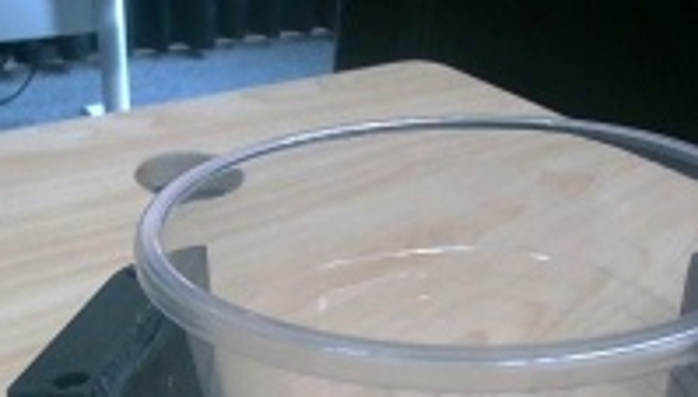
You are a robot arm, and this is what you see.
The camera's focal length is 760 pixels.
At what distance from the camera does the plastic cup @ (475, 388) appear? 6.1 centimetres.
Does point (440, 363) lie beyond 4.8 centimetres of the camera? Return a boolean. True
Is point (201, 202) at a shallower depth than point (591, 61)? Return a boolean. True
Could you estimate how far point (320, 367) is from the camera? 6.4 centimetres.
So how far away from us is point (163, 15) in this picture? 230.9 centimetres.
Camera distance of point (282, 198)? 11.6 centimetres.
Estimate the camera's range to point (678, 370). 6.5 centimetres.
